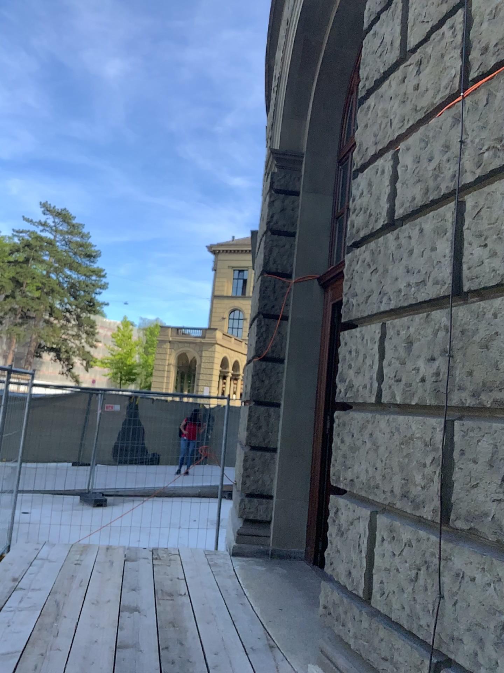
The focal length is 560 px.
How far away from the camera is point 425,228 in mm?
2836

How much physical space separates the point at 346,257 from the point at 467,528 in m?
1.85

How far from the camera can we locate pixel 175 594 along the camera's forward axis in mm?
4590

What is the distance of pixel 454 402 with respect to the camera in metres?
2.44

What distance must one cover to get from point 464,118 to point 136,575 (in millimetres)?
4416

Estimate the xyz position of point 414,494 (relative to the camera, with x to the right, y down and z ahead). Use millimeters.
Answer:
(763, 768, 2623)

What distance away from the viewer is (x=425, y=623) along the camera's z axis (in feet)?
7.97

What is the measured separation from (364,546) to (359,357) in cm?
103

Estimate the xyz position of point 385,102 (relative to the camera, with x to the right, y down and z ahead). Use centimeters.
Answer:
(82, -137, 341)

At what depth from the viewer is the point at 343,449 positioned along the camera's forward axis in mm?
3352

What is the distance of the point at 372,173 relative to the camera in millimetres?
3465

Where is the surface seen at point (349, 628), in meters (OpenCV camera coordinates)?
(0.52, 1.59, 2.99)

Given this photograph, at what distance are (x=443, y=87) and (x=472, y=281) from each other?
1116 millimetres

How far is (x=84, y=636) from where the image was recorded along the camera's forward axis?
3695mm

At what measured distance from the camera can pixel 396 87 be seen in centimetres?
331

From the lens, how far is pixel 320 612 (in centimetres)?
336

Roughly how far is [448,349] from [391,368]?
47cm
